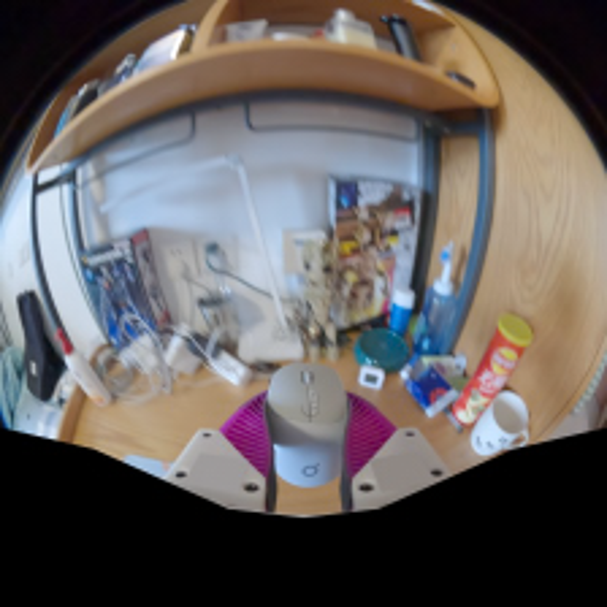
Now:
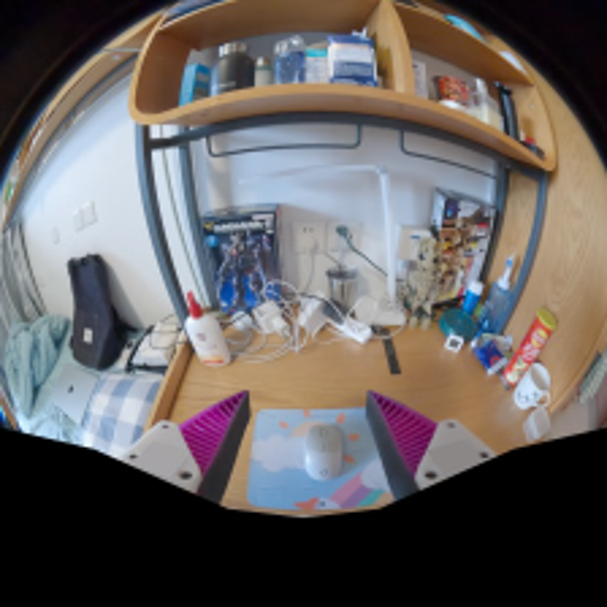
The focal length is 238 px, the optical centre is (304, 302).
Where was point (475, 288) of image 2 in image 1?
[402, 299]
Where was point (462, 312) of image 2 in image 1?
[388, 333]
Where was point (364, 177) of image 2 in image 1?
[227, 178]
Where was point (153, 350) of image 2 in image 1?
[67, 386]
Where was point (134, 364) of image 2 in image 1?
[61, 398]
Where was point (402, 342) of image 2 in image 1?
hidden
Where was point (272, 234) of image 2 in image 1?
[132, 262]
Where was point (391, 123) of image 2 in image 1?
[231, 100]
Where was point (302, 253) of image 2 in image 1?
[176, 280]
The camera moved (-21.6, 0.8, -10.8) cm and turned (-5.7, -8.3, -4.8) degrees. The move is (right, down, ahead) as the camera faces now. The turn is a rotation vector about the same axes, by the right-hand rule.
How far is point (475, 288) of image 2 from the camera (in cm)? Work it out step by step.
In image 1: (402, 299)
Lens distortion: too large to triangulate
Depth: about 55.2 cm
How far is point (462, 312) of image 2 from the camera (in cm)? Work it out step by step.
In image 1: (388, 333)
Lens distortion: too large to triangulate
Depth: about 60.1 cm
